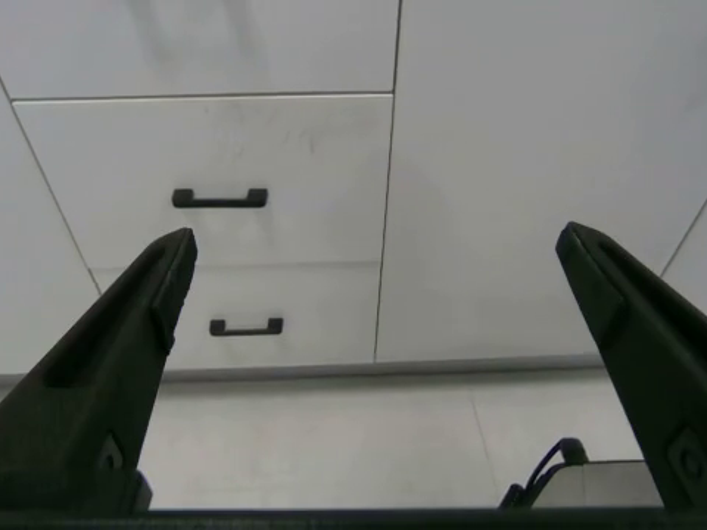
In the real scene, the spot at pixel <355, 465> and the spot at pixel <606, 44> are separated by 25.3 inches, point to point.
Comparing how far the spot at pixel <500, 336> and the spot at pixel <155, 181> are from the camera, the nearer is the spot at pixel <155, 181>.
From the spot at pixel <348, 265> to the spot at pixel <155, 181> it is 9.8 inches.
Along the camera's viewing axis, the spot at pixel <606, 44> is 18.2 inches out.
